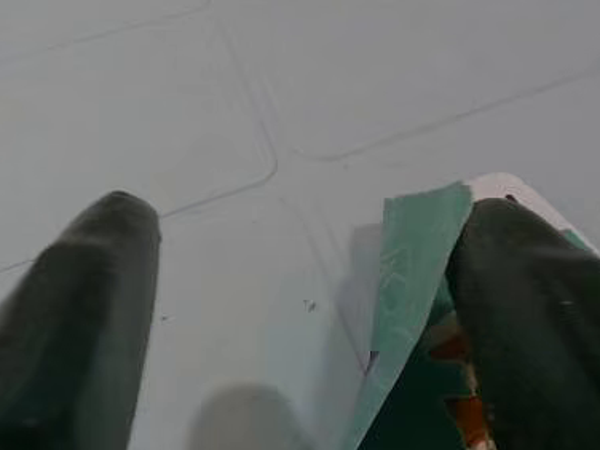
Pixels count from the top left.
Input: What's the z-distance of the surface at <5, 209> from the camera, in cm?
Output: 16.5 centimeters
Input: Give me the range from the camera to the surface at <431, 78>. In cm, please.
Output: 19.6 centimeters
Input: Say the depth of the surface at <276, 422>. In cm, please.
Output: 11.7 centimeters
